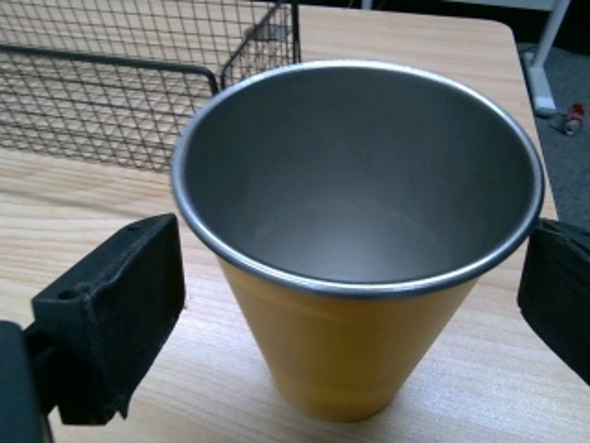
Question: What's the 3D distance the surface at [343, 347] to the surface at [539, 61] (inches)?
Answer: 72.9

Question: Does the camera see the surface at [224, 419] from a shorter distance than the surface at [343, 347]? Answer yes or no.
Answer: no

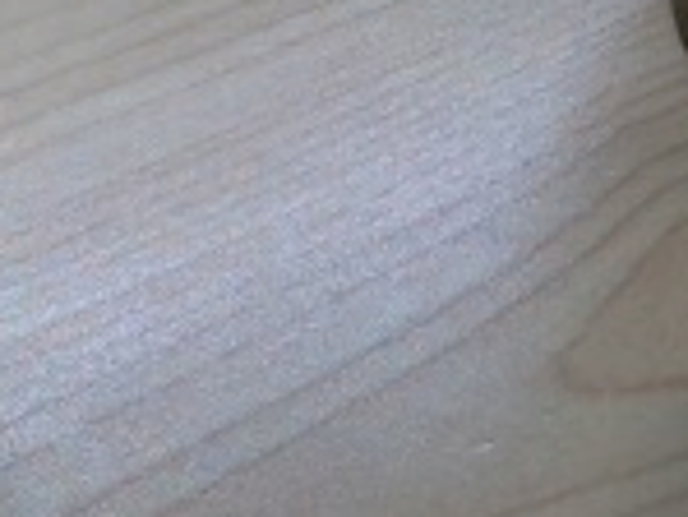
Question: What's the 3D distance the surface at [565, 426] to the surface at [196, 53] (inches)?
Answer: 2.4

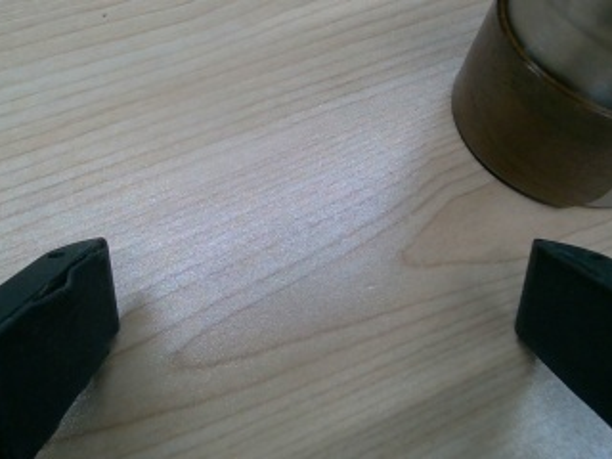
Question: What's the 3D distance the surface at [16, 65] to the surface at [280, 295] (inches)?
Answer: 4.5

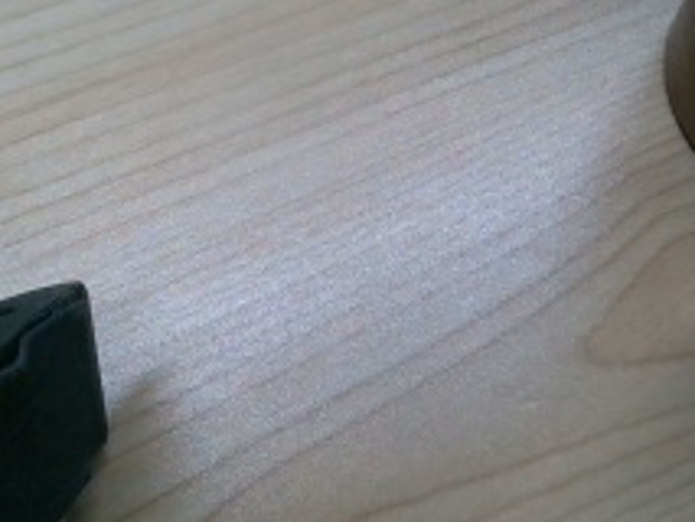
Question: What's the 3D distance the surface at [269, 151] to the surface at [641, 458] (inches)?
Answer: 2.9

